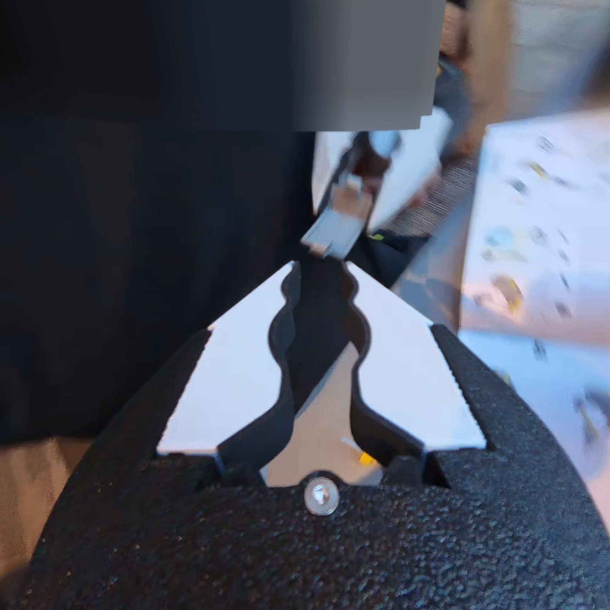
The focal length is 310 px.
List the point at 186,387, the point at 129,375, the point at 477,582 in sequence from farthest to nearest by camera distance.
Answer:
the point at 129,375 > the point at 186,387 > the point at 477,582

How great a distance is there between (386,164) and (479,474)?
8.39 inches

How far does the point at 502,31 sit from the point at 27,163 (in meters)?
0.99

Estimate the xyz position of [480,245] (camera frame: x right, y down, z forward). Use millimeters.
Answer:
(131, -45, 222)

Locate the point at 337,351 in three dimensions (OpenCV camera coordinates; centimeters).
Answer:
(3.2, 4.3, 29.1)

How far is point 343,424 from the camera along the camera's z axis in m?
0.27

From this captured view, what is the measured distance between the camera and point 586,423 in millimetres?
178

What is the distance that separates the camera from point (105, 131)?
173 mm

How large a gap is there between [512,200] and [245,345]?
24.2cm

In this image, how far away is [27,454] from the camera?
1.75 m

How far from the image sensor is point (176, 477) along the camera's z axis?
60mm

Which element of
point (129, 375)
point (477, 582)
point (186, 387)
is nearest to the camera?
point (477, 582)

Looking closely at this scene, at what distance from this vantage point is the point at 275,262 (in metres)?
0.28

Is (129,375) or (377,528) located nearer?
(377,528)

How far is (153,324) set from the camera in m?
0.23

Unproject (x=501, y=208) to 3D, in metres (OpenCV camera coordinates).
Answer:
(0.152, -0.075, 0.228)

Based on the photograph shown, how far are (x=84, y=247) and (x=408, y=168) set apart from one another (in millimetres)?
184

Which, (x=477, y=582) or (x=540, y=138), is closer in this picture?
(x=477, y=582)

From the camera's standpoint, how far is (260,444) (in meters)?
0.07

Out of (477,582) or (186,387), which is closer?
(477,582)

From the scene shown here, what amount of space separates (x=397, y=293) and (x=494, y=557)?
0.24 meters

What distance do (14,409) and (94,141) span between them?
0.17 m

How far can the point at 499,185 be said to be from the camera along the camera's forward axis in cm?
23.6
